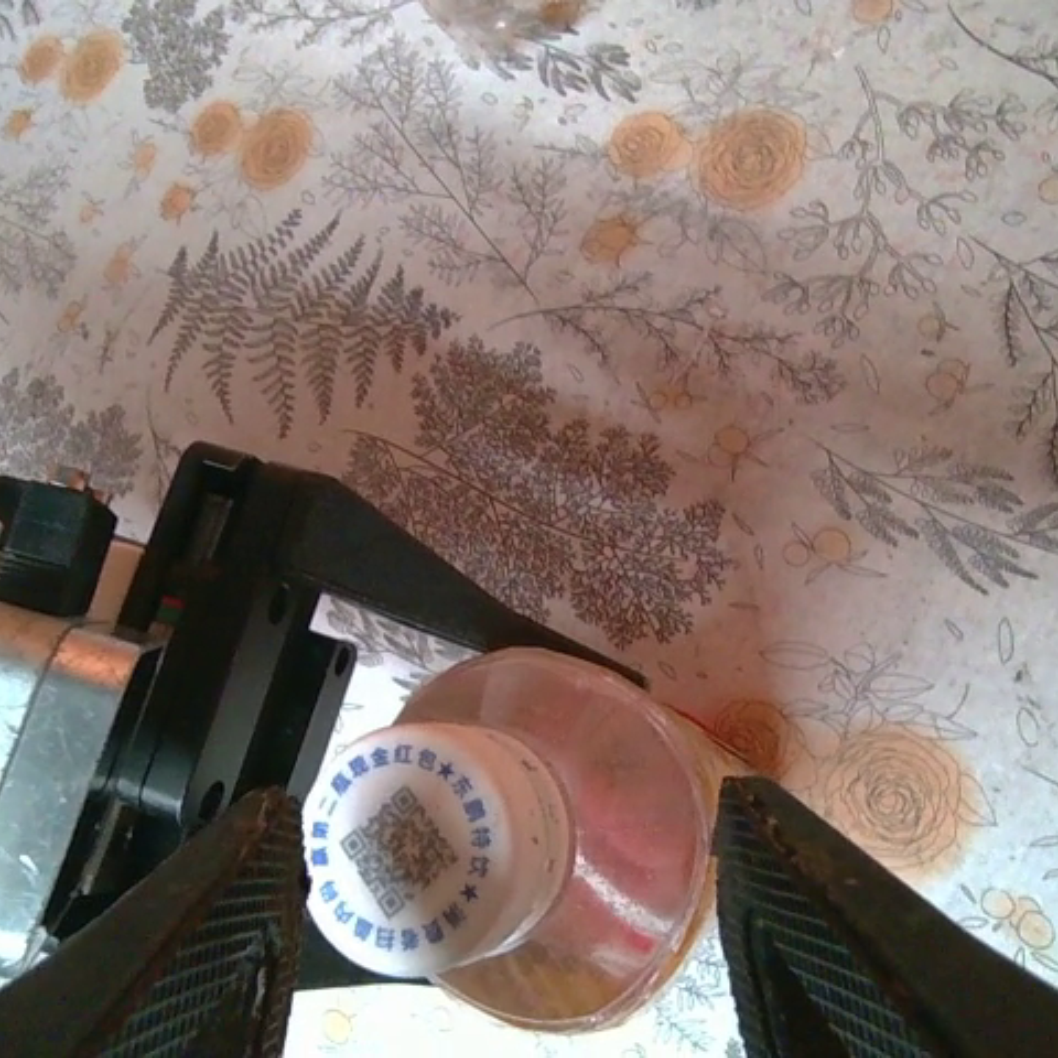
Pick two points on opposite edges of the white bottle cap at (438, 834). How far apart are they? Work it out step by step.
True size ≈ 3.0 cm
Edges: (438, 724), (438, 973)
Apparent size = 973 − 724 = 249 px
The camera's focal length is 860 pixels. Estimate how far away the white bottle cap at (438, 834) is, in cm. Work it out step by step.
Depth = focal length × true size / apparent size = 860 × 3.0 / 249 = 10.4 cm
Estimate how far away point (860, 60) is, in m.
0.296
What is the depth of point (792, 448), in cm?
28.0
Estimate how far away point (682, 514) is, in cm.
29.0
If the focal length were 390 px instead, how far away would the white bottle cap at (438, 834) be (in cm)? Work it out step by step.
Depth = focal length × true size / apparent size = 390 × 3.0 / 249 = 4.7 cm
